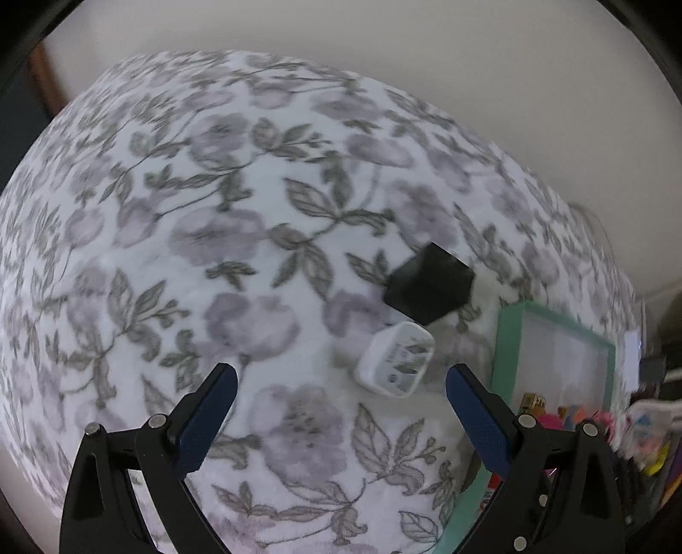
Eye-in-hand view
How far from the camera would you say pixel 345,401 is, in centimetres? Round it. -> It's about 17cm away.
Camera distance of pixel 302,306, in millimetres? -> Maybe 177mm.
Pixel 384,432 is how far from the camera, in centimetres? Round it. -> Roughly 16cm from the viewpoint.
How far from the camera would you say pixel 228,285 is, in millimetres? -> About 171mm from the camera.
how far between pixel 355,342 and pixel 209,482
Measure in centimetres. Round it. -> Around 15cm, point to point.
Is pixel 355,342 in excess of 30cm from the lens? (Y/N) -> N.
